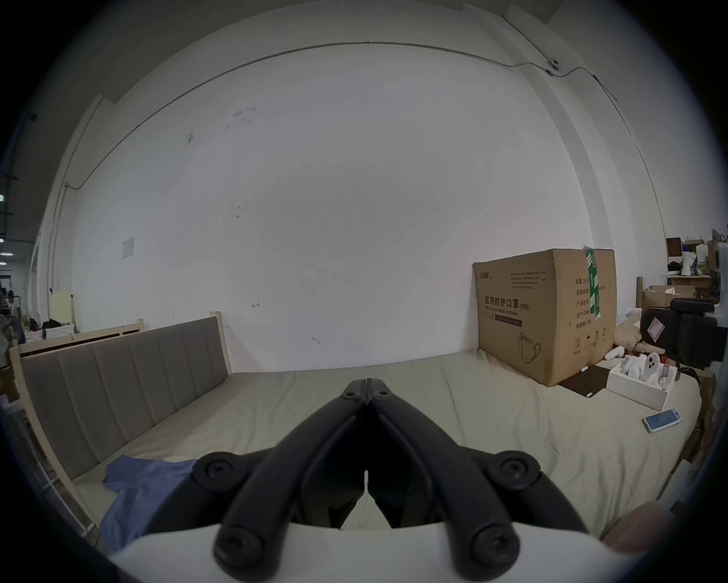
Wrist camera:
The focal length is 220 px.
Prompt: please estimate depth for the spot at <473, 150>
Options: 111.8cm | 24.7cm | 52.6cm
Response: 111.8cm

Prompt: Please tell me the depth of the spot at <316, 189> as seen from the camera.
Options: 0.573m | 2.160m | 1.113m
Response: 1.113m

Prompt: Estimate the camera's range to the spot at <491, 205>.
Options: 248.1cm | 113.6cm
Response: 113.6cm

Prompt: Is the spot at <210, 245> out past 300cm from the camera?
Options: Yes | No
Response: No

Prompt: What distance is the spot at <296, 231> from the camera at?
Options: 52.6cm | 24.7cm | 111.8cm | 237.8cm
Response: 111.8cm

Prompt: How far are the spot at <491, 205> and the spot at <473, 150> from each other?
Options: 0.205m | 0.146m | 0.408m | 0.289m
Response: 0.408m

